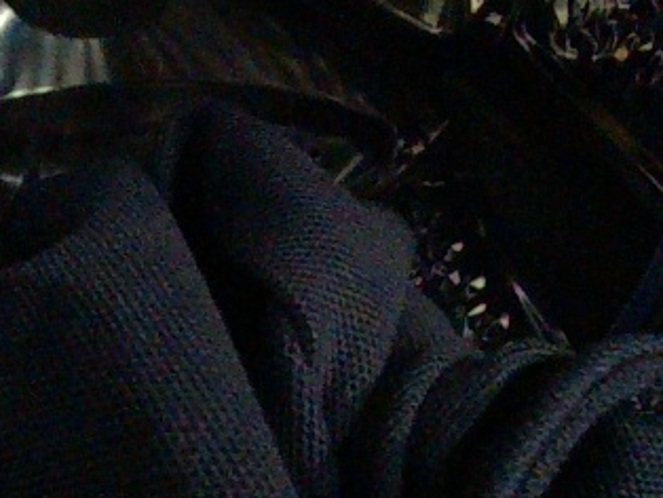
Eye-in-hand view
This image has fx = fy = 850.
Give an estimate of the distance between the point at (444, 456) and the point at (319, 471). Measure in cm.
~1 cm
Give me the depth of the point at (478, 469). Measure in cm.
~7 cm
What's the distance to the point at (319, 471) from the camera position in cm?
~7 cm
The point at (611, 397) — depth in cm?
~8 cm
Q: distance between the point at (478, 469) and the point at (36, 439) in cm?
~4 cm
is the point at (98, 228) further away than 20 cm from cam
No
camera to the point at (36, 439) distance pls
Measure in cm.
~7 cm
